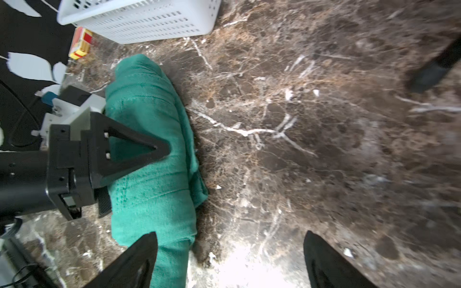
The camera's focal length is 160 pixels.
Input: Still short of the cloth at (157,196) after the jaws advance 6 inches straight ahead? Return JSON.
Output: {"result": false}
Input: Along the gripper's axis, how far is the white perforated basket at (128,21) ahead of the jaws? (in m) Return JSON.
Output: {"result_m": 0.282}
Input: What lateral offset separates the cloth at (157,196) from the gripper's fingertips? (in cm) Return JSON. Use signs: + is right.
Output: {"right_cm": -7.9}
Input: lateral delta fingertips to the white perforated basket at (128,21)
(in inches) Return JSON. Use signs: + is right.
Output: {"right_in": -7.0}
